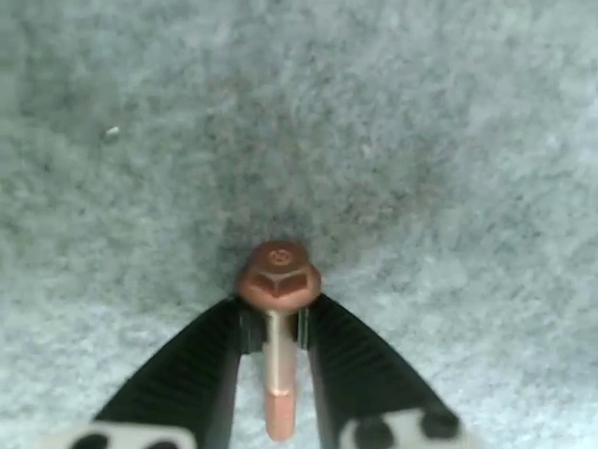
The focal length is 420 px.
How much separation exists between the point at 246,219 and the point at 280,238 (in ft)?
0.035

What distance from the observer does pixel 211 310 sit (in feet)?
0.366

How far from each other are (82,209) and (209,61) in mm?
44

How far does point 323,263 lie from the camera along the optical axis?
0.389 ft

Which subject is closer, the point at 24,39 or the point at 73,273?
the point at 24,39

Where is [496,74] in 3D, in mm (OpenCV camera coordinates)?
(48, -36, 103)

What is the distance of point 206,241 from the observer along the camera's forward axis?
10.7 centimetres

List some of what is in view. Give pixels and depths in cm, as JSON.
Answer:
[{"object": "copper hex bolt", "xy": [277, 281], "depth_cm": 10.5}]

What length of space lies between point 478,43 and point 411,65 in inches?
0.65

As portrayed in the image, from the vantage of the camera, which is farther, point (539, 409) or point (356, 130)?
point (539, 409)

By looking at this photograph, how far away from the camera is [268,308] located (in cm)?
10.8

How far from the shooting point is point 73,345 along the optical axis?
0.114 meters

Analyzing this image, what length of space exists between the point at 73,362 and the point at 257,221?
64 millimetres

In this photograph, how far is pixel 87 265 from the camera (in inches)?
4.07

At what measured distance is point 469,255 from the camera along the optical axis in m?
0.129

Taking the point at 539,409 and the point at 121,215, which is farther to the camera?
the point at 539,409

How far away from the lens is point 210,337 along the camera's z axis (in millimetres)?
103

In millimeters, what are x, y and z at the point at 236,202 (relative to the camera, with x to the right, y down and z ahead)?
(-15, -5, 104)
